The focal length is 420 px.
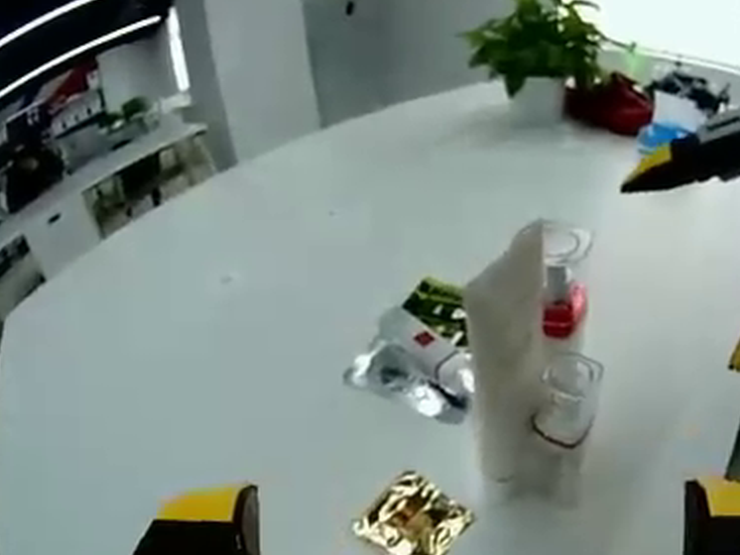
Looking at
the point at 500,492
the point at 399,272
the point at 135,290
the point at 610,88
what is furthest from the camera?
the point at 610,88

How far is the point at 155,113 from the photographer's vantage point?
13.117 feet

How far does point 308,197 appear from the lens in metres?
0.765

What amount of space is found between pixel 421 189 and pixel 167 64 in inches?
203.38

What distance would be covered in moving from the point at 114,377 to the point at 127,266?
333 mm

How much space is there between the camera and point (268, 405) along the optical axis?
36.7 centimetres

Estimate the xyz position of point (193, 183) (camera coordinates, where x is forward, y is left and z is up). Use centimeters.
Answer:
(290.3, 134.1, 70.4)

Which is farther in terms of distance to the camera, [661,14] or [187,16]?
[187,16]

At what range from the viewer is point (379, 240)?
57.3 centimetres

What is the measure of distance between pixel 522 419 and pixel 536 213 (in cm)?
43.1

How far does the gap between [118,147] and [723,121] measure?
3.440 meters

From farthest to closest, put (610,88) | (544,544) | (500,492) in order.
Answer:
(610,88) → (500,492) → (544,544)

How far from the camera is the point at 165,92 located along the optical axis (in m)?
4.485

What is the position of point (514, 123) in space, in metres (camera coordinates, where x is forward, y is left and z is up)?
(0.970, -0.349, 0.396)

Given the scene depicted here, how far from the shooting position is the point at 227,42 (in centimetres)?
217.6

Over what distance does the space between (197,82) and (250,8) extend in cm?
58.2

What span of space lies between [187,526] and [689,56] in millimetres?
2445

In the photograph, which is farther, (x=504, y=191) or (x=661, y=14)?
(x=661, y=14)

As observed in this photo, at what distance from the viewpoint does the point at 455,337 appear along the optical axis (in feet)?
1.250

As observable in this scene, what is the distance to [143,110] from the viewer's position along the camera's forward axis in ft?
13.512

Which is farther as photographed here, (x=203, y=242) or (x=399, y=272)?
(x=203, y=242)

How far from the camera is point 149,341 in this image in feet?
1.618

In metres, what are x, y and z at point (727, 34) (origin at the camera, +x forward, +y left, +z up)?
(1.247, -1.646, 1.289)
